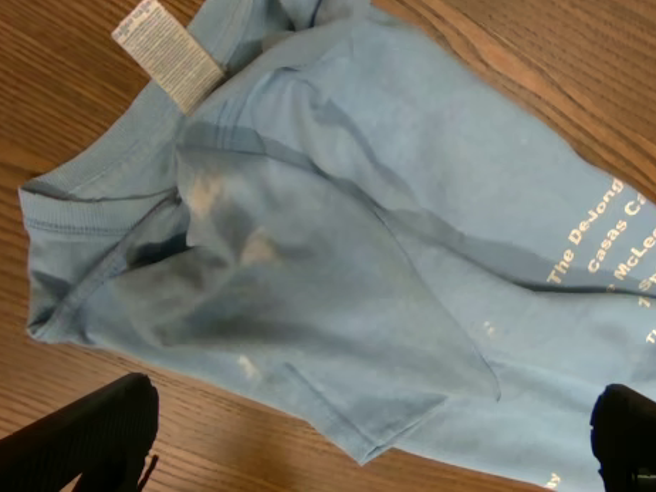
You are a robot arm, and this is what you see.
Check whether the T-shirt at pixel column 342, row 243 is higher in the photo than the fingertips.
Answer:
Yes
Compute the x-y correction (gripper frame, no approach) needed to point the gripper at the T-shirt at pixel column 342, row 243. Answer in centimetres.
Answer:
Left: 1.8cm, down: 4.0cm
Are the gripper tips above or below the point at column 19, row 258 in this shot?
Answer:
Below
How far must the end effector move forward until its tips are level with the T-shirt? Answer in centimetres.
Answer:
Approximately 15.0cm
